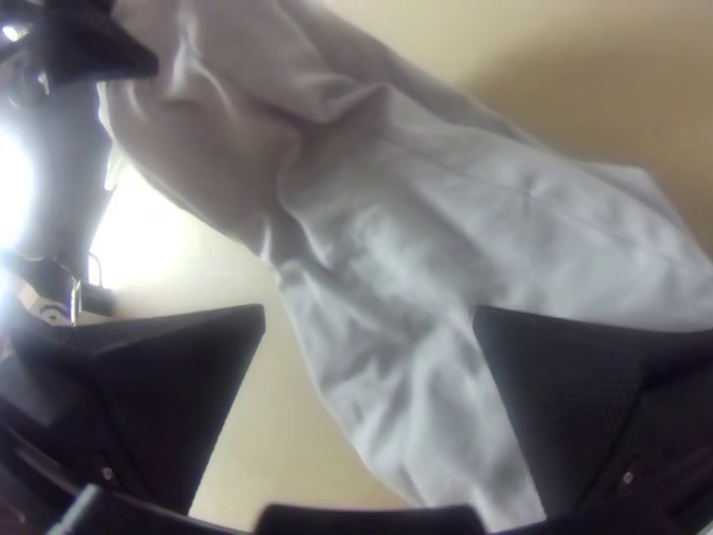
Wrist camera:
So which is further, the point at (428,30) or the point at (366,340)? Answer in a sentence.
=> Of the point at (428,30) and the point at (366,340), the more distant from the viewpoint is the point at (428,30).
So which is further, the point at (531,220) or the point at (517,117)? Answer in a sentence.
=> Of the point at (531,220) and the point at (517,117), the more distant from the viewpoint is the point at (517,117).
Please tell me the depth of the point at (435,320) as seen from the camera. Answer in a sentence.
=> By my estimate, the point at (435,320) is 136 millimetres from the camera.
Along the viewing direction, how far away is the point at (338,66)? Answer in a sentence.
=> Relative to the camera, the point at (338,66) sits at a depth of 147 millimetres.
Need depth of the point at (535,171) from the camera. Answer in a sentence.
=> The photo places the point at (535,171) at a depth of 129 millimetres.
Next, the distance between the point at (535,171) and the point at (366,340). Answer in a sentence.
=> The straight-line distance between the point at (535,171) and the point at (366,340) is 106 millimetres.
